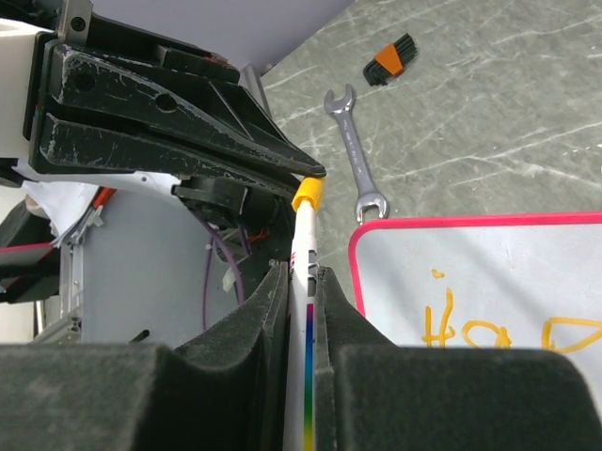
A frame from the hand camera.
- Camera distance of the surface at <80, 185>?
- 91.8 cm
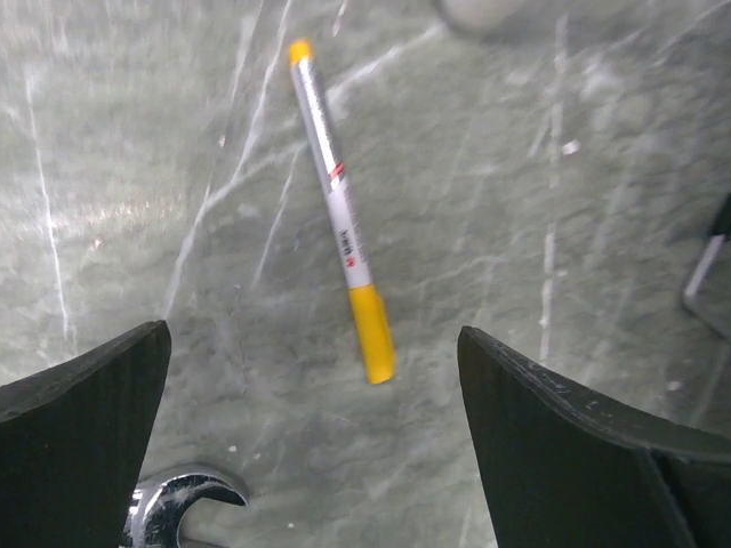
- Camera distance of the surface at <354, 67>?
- 20.8 cm
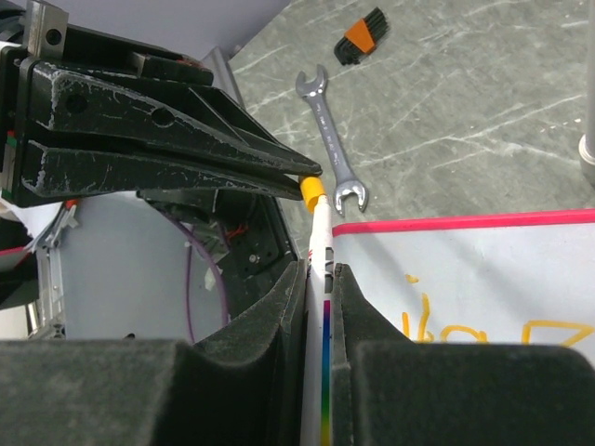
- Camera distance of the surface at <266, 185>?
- 20.7 cm
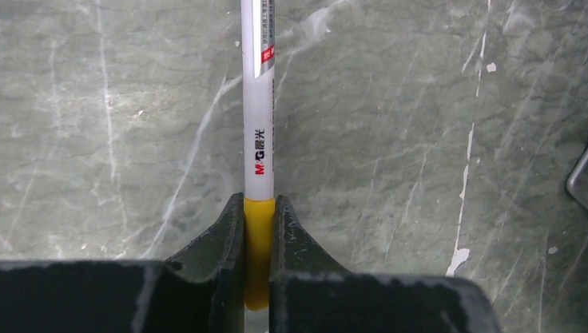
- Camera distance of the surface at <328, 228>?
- 20.7 cm
